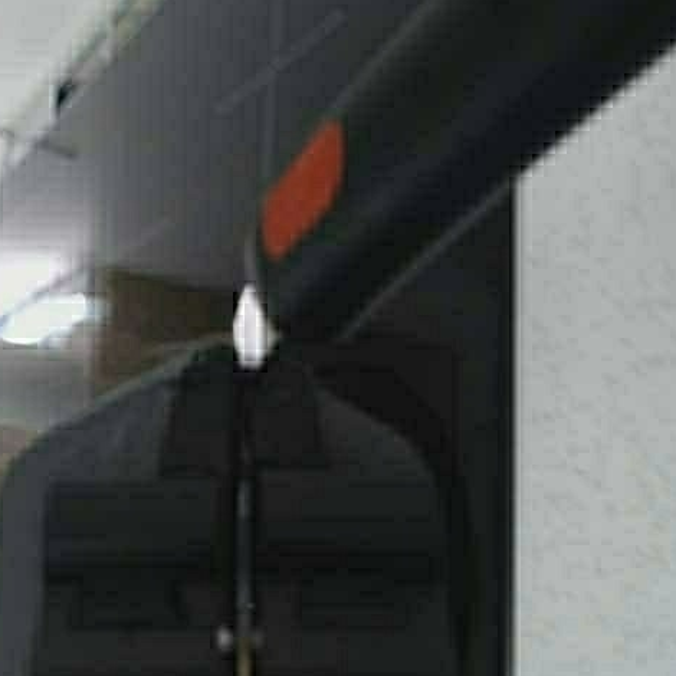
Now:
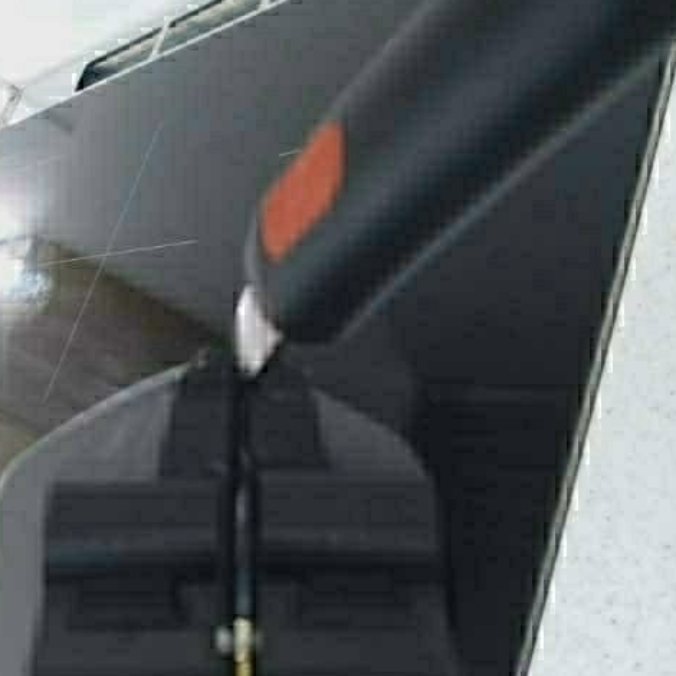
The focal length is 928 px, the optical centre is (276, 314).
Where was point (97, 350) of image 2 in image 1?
[114, 354]
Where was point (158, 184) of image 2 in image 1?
[132, 177]
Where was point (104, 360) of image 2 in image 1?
[121, 361]
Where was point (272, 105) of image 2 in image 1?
[204, 64]
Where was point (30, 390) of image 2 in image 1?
[73, 410]
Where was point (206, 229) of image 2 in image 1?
[175, 205]
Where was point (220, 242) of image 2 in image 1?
[188, 213]
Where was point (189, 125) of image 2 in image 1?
[144, 111]
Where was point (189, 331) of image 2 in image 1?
[179, 309]
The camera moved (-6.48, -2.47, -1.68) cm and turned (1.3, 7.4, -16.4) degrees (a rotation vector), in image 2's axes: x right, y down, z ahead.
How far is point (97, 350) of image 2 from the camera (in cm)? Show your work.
Same point in image 1: (114, 354)
Lens distortion: small
Corrected for the turn = (114, 354) rotated by (-1.3, -7.4, 16.4) degrees = (-20, 310)
Shift in x = -20 - 97 = -117 px
Pixels from centre = -20 - 276 = -296 px
Depth = (focal length · move right - pixels from centre · move ahead) / shift = (928 · (-6.48) - (-296) · (-1.68)) / (-117) = (-6013.44 - 497.28) / (-117) = -6510.72 / (-117) = 55.6 cm
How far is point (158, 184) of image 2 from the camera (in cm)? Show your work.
Same point in image 1: (132, 177)
Lens distortion: small
Corrected for the turn = (132, 177) rotated by (-1.3, -7.4, 16.4) degrees = (52, 142)
Shift in x = 52 - 158 = -106 px
Pixels from centre = 52 - 276 = -224 px
Depth = (focal length · move right - pixels from centre · move ahead) / shift = (928 · (-6.48) - (-224) · (-1.68)) / (-106) = (-6013.44 - 376.32) / (-106) = -6389.76 / (-106) = 60.3 cm
